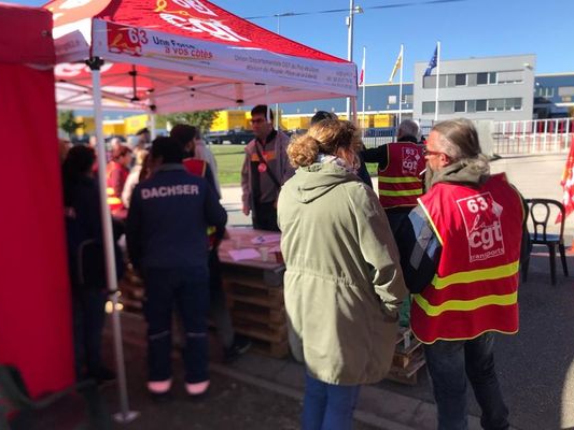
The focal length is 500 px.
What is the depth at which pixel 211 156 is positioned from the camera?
18.5ft

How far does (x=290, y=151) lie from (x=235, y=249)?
2166 mm

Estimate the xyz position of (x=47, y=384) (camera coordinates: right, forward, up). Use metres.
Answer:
(-1.35, 2.81, -0.96)

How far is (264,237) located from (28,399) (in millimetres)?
2893

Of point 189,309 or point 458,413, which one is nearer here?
point 458,413

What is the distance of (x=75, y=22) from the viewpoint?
113 inches

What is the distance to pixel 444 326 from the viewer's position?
7.31 ft

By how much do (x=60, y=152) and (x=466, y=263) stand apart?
97.1 inches

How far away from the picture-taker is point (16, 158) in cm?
258

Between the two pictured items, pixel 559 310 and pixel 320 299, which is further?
pixel 559 310

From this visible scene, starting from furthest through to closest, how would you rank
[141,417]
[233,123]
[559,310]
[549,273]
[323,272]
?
1. [233,123]
2. [549,273]
3. [559,310]
4. [141,417]
5. [323,272]

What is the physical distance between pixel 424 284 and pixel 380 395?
1.42 meters

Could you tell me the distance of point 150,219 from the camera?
2.97 meters

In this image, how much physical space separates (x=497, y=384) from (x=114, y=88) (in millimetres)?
5719

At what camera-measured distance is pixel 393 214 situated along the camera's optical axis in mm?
5528

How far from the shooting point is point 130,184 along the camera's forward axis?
475 centimetres

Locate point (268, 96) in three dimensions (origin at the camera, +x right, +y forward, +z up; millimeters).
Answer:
(-222, 6038, 1446)

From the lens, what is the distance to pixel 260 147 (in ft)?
17.4

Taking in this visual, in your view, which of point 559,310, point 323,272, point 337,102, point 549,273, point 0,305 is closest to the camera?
point 323,272

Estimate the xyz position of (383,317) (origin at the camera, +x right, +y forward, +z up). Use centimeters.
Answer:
(43, 221, -46)

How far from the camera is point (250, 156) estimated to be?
17.7 feet

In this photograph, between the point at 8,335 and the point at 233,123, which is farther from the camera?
the point at 233,123

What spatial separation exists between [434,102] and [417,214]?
51904 mm
